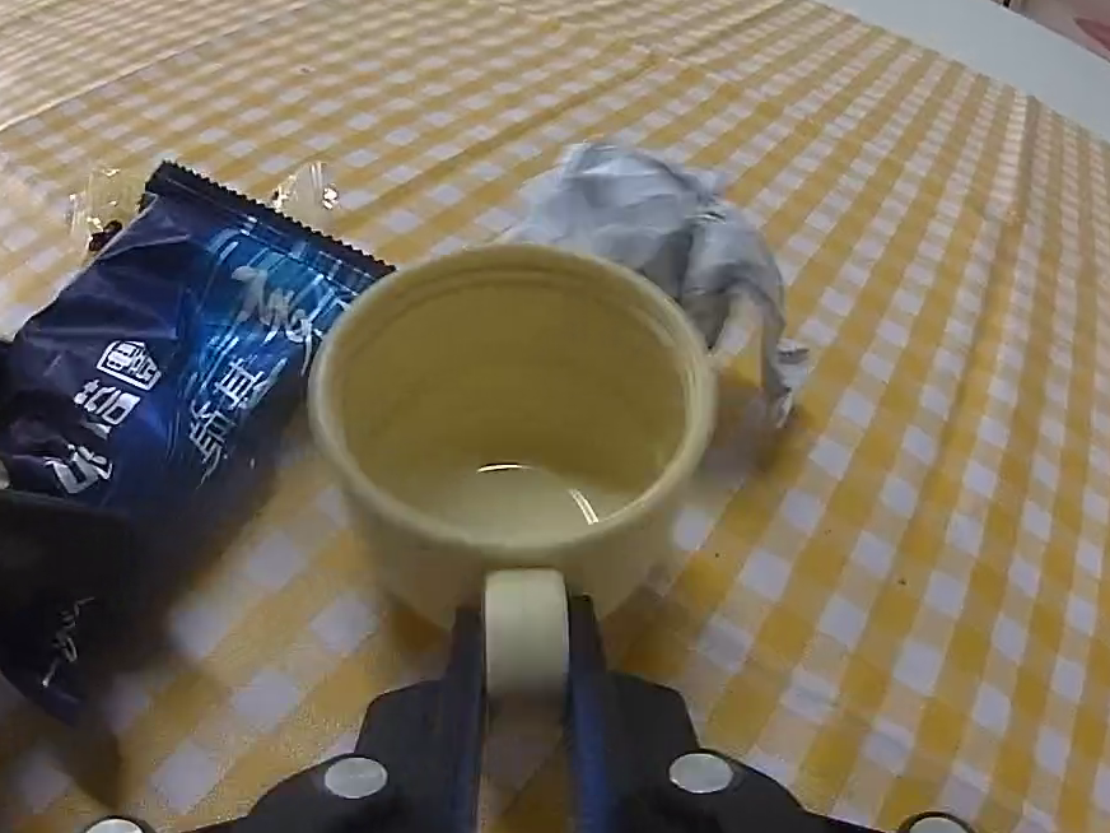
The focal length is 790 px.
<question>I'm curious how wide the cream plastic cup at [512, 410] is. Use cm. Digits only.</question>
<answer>7.1</answer>
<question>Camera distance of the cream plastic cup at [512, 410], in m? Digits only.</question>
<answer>0.171</answer>
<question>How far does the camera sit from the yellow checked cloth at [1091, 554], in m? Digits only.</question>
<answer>0.190</answer>
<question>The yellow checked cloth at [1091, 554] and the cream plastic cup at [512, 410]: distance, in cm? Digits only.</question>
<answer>18.1</answer>
